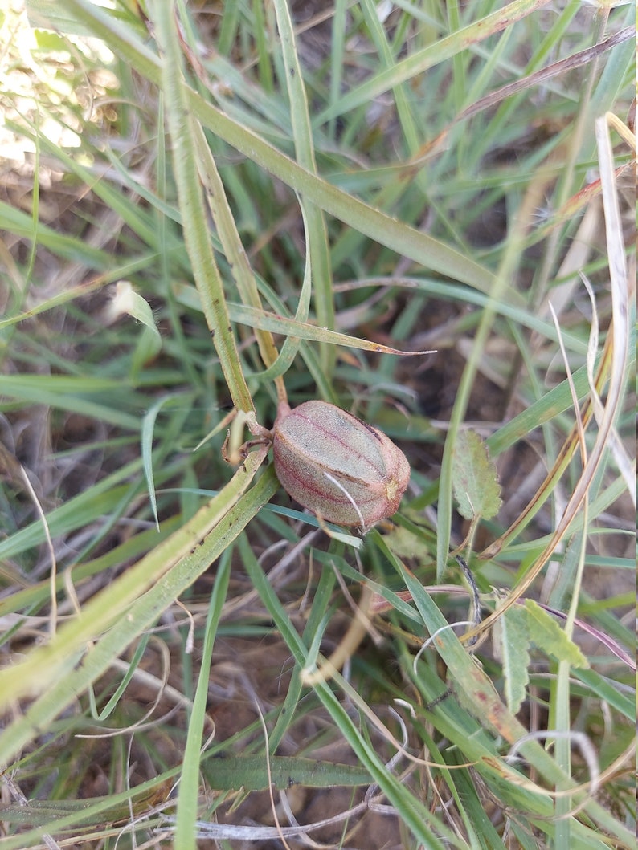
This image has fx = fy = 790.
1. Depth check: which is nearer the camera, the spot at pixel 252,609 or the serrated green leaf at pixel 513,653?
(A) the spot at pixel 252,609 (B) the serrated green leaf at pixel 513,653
(B) the serrated green leaf at pixel 513,653
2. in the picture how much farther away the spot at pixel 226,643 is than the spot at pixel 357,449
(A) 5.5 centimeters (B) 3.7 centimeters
(A) 5.5 centimeters
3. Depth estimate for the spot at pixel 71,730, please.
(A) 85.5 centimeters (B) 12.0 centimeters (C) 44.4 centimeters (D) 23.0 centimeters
(D) 23.0 centimeters
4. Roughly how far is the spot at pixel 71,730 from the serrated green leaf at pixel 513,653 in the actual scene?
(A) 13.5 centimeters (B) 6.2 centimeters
(A) 13.5 centimeters
